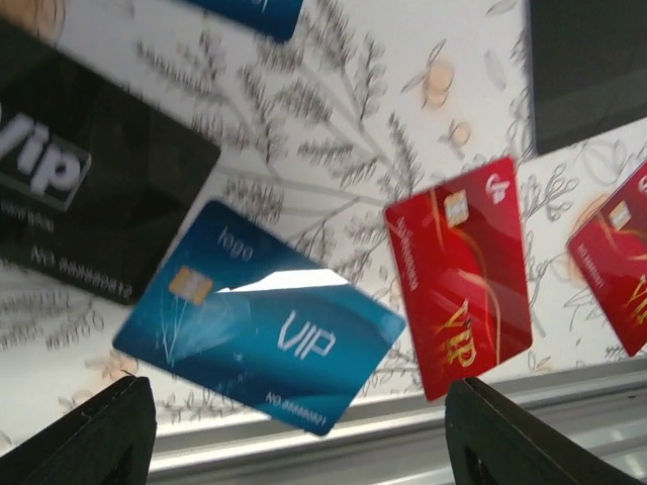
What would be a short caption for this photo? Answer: VIP cards on a plant-patterned surface
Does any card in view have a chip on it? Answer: Yes, more than one does.
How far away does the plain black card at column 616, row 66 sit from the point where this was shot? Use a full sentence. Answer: The plain black card at column 616, row 66 appears at a camera distance of 16.5 centimetres.
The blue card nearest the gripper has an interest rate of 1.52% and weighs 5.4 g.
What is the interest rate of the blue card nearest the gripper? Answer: Its interest rate is 1.52%.
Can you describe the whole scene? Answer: Several blue, red and black cards lie spread out on a white surface printed with leafy plants and flowers. Some of the cards say VIP, and a few run out of the frame. Two dark gripper fingers reach in from the bottom edge.
